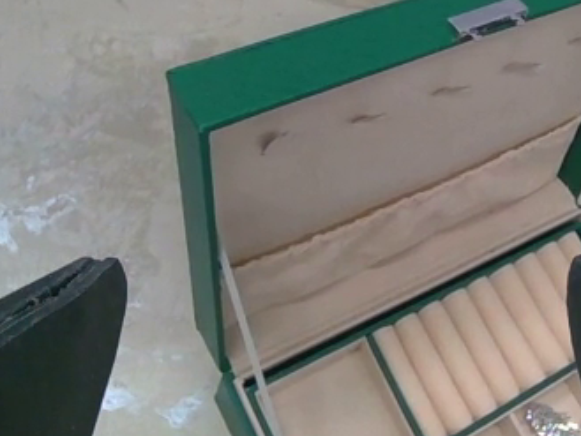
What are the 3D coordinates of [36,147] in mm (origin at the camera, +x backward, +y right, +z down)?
(-464, -148, -43)

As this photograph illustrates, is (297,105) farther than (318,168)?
No

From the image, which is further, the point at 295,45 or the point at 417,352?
the point at 417,352

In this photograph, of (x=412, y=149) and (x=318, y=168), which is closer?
(x=318, y=168)

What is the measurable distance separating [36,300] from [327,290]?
0.276 metres

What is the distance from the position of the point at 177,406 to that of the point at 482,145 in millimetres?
210

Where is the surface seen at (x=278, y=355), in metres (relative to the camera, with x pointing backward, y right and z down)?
(-0.373, -0.005, 0.065)

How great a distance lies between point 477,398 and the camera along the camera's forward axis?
1.255 feet

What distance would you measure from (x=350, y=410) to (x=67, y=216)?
0.194m

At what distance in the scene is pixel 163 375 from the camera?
0.423 metres

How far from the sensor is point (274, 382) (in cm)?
37.0

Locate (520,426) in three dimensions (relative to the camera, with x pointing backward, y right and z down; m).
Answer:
(-0.391, 0.119, 0.107)

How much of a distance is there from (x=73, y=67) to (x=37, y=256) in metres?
0.125

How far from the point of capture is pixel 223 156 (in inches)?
10.93

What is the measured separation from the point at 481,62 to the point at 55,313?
23.5 centimetres

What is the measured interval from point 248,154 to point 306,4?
28.3 cm

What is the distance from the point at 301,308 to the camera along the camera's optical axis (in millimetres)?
384

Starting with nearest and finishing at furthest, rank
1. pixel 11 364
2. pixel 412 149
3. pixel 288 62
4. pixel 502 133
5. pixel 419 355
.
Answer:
pixel 11 364
pixel 288 62
pixel 412 149
pixel 502 133
pixel 419 355

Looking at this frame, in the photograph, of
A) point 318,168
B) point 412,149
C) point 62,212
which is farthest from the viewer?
point 62,212

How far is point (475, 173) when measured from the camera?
1.226 ft

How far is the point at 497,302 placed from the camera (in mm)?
405

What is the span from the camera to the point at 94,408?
0.142 metres

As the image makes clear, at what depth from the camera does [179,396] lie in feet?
1.380
